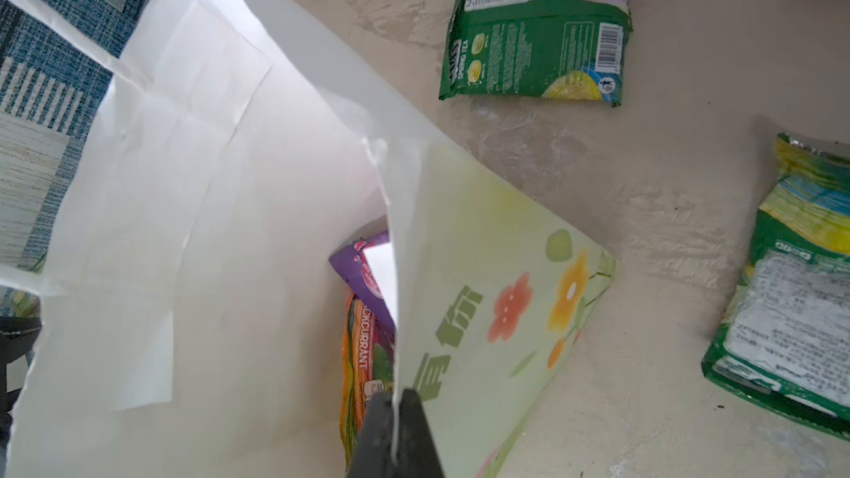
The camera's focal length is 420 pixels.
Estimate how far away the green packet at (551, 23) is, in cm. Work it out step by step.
Physical size ≈ 14.6 cm
Edge pixels: (450, 20), (631, 27)
Apparent size = √((631 − 450)² + (27 − 20)²) = 181 px
Distance from the camera = focal length × physical size ÷ apparent size = 420 × 14.6 ÷ 181 = 33.9 cm
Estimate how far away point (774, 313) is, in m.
0.237
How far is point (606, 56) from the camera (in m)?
0.319
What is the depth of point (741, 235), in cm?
27.7
